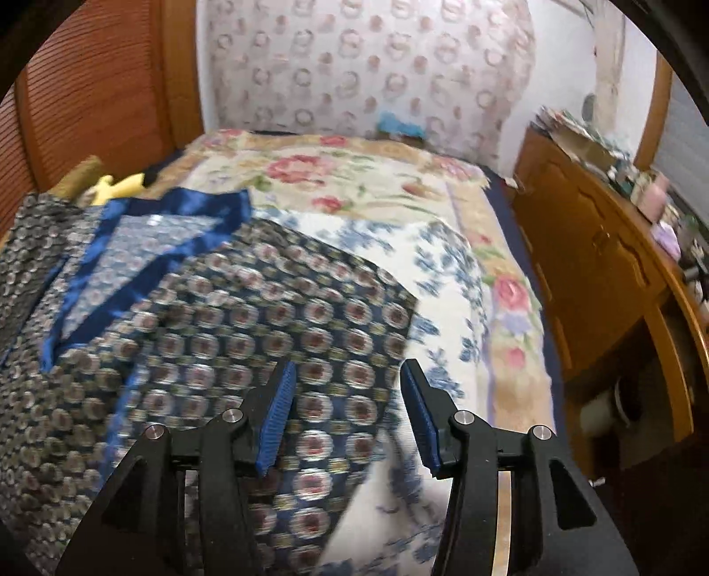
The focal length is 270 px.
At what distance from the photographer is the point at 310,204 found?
75.6 cm

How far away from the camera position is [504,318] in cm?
52.3

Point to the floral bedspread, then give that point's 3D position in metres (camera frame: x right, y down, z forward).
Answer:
(354, 186), at (0.024, -0.353, 0.856)

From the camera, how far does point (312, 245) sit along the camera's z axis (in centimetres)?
21.2

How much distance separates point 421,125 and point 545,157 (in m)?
0.845

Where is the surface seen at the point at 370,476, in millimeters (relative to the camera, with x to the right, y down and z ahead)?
(12, 91, 113)

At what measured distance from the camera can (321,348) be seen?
0.489ft

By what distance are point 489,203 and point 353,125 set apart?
1245 millimetres

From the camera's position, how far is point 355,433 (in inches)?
4.69

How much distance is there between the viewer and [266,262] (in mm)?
194

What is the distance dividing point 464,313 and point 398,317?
0.173ft

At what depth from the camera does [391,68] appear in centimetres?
131.0

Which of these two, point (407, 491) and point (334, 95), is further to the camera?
point (334, 95)

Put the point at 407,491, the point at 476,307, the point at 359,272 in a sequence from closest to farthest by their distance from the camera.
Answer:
the point at 407,491 < the point at 359,272 < the point at 476,307

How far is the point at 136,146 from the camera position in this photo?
31.33 inches

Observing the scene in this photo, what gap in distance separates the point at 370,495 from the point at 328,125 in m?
2.054

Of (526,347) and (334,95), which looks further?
(334,95)

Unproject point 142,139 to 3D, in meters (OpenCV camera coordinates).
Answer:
(-0.917, -0.692, 0.817)

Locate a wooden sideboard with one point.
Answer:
[611, 275]
